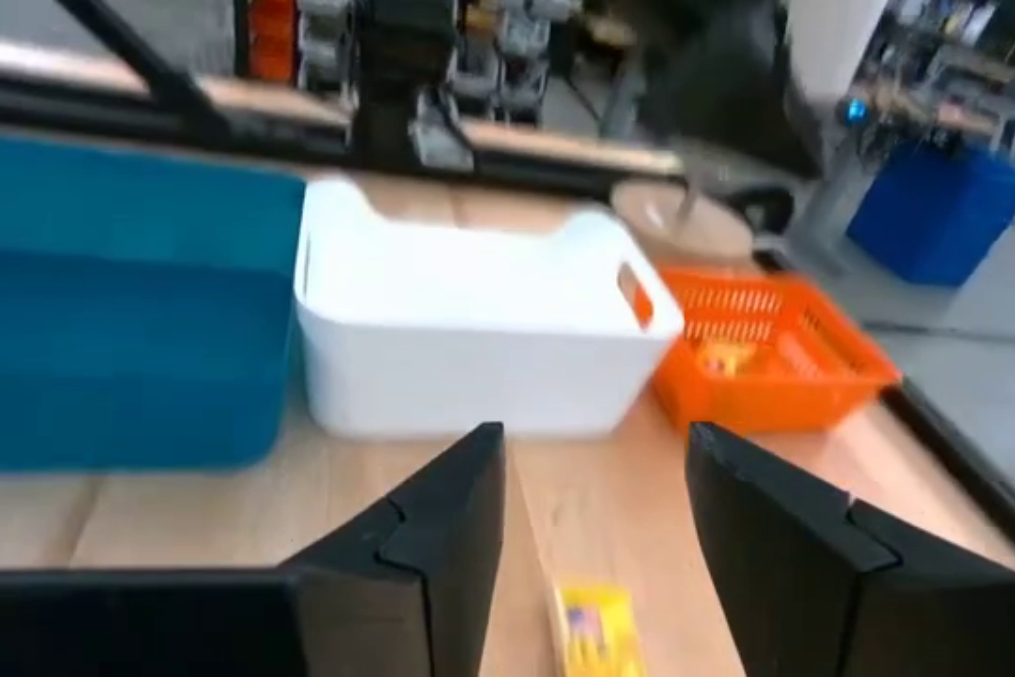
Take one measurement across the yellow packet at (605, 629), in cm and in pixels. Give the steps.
True size ≈ 3.3 cm
Edge pixels: (557, 629), (636, 629)
Size in pixels = 636 - 557 = 79 px
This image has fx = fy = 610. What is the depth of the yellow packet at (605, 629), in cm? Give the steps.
Distance from the camera = focal length * true size / size in pixels = 610 * 3.3 / 79 = 25.5 cm
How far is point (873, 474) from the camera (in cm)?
39.0
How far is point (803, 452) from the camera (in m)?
0.389
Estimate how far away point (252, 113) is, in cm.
54.1
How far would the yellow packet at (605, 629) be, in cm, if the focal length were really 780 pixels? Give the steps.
Distance from the camera = focal length * true size / size in pixels = 780 * 3.3 / 79 = 32.6 cm
